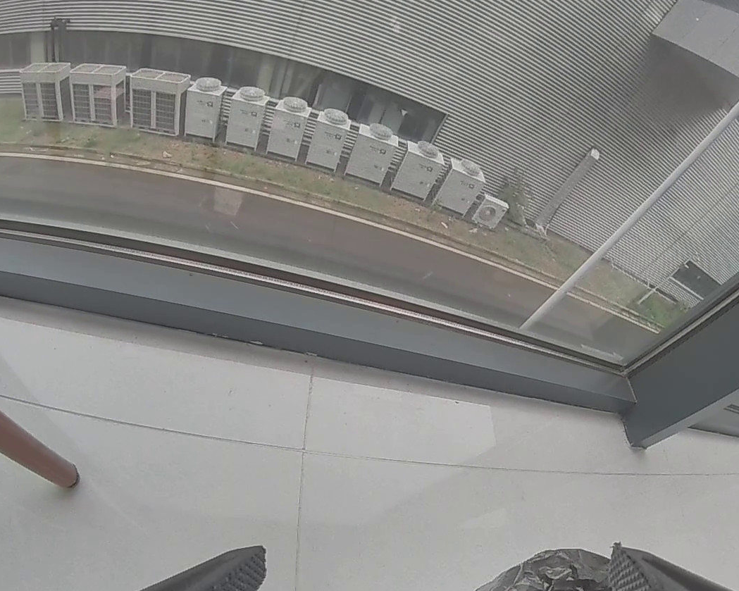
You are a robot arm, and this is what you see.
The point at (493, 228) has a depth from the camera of 47.9 centimetres.
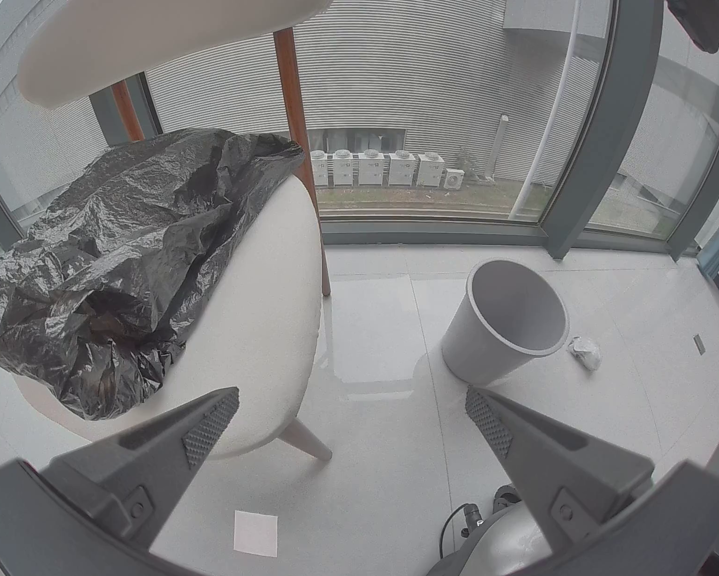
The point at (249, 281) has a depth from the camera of 15.6 centimetres.
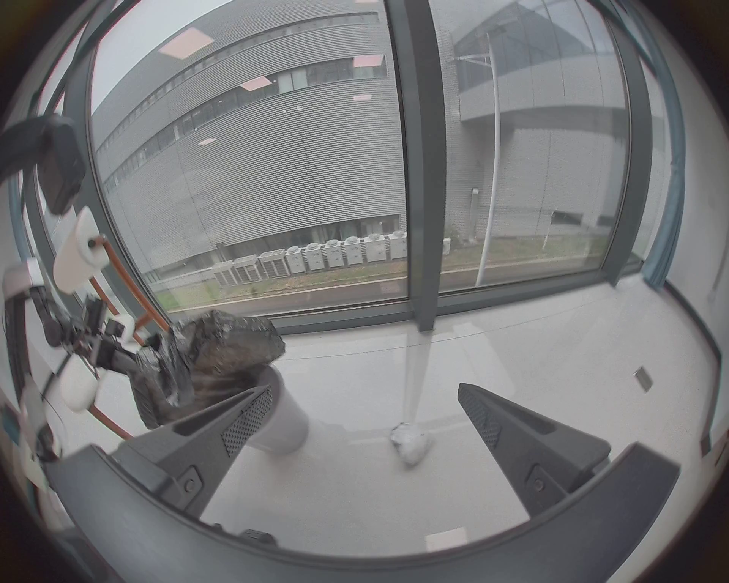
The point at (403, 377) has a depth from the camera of 64.7 centimetres.
